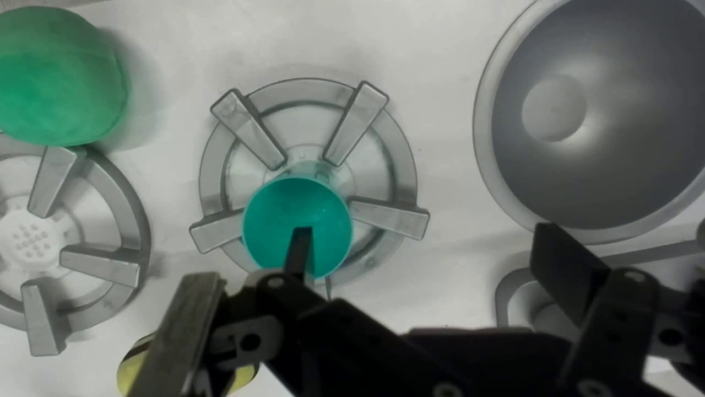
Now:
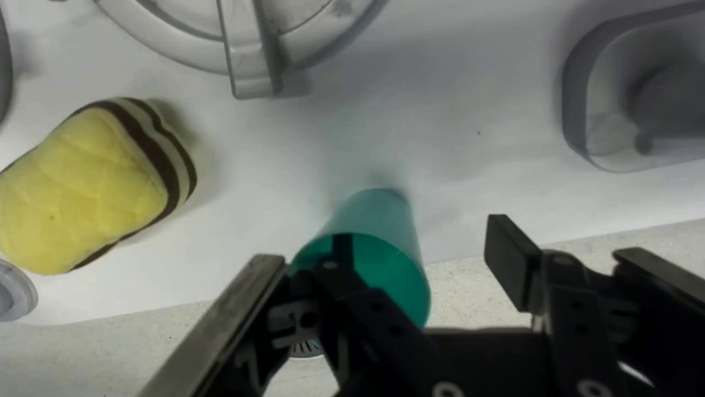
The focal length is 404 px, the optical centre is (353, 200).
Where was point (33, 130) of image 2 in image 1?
[143, 309]
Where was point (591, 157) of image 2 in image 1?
hidden
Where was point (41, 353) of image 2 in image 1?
out of view
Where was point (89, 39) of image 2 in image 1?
[201, 257]
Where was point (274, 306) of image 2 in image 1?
on the gripper
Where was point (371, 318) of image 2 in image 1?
on the gripper
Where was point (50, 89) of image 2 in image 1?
[165, 284]
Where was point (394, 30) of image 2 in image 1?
[396, 264]
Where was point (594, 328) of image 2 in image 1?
on the gripper
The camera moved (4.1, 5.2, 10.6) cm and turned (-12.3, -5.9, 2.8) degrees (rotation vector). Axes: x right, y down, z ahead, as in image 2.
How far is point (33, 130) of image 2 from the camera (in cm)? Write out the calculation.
In image 1: (143, 309)
Lens distortion: small
Corrected for the turn = (143, 309) rotated by (12.3, 5.9, -2.8) degrees = (203, 225)
Shift in x = 203 − 33 = 170 px
Pixels from centre = 203 − 353 = -150 px
Depth = (focal length × move right − pixels from centre × move ahead) ÷ shift = (404 × 4.1 − (-150) × 10.6) ÷ 170 = (1656.4 − (-1590)) ÷ 170 = 3246.4 ÷ 170 = 19.1 cm
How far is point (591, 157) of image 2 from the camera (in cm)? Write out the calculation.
In image 1: hidden, so can't triangulate
Depth ≈ 16.5 cm
